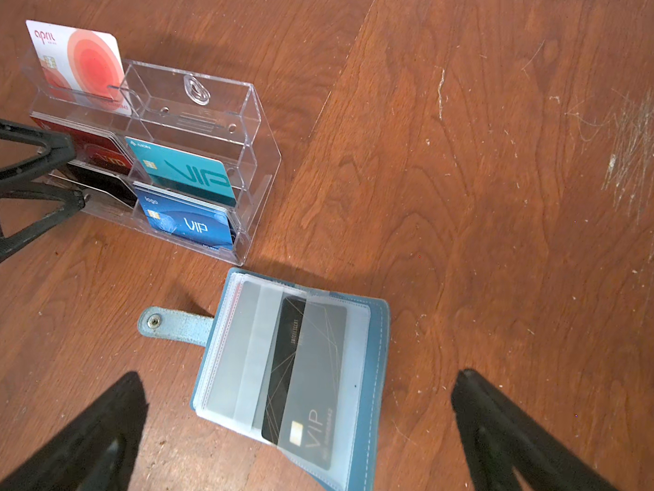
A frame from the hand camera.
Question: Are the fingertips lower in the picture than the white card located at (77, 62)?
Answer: yes

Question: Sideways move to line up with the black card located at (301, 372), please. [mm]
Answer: 3 mm to the right

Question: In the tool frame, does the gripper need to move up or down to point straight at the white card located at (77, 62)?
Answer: up

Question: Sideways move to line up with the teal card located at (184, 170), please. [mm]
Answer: 86 mm to the left

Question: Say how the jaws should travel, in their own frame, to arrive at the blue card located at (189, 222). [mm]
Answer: 88 mm to the left; 39 mm down; 167 mm forward

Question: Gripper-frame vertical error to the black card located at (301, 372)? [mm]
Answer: 97 mm down

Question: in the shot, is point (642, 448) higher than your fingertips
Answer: no

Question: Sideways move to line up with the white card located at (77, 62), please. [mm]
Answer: 172 mm to the left

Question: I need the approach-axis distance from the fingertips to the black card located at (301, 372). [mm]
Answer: 79 mm

